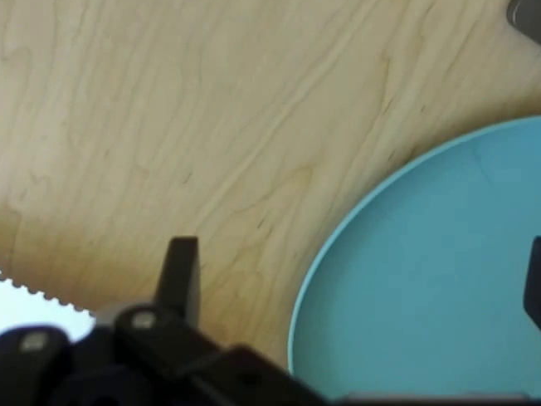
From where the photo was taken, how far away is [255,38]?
0.281 m

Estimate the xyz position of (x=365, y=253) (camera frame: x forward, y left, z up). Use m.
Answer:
(0.344, -0.053, -0.028)

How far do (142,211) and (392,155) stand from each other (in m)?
0.134

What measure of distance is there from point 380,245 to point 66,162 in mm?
174

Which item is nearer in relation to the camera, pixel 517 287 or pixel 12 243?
pixel 12 243

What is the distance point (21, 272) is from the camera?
0.317m

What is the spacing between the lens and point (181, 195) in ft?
1.022

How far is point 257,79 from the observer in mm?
290

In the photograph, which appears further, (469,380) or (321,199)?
(469,380)

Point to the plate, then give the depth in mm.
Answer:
(458, 222), 345 mm

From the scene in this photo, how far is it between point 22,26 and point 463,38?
206mm

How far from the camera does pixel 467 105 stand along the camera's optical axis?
0.315 metres

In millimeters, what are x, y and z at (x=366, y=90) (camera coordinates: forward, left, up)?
(302, -47, 55)

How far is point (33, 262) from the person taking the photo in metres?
0.316

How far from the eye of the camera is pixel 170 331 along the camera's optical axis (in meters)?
0.112

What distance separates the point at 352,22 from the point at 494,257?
0.166 meters

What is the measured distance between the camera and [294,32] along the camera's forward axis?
0.283 meters
